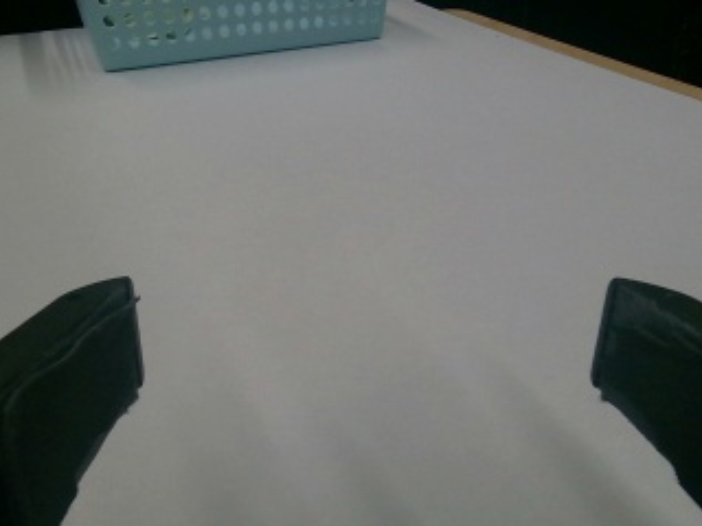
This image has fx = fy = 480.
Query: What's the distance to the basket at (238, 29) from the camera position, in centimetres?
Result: 40.8
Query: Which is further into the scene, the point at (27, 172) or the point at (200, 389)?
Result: point at (27, 172)
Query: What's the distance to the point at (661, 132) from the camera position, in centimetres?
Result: 34.4
